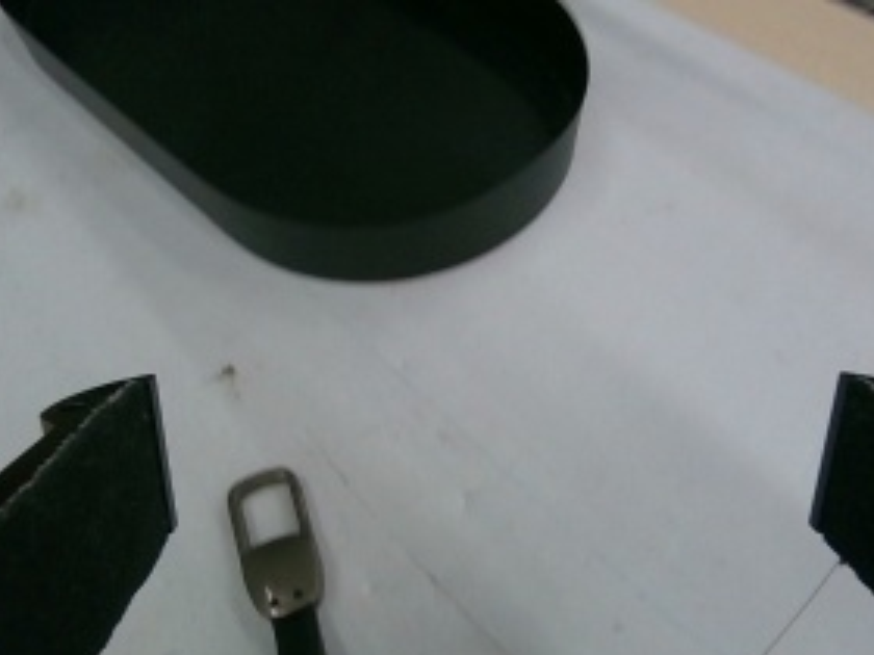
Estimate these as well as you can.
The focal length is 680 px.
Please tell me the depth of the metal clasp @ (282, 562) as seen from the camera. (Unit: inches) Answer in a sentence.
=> I'd estimate 7.0 inches.
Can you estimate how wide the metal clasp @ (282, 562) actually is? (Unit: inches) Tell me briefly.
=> Just about 0.8 inches.
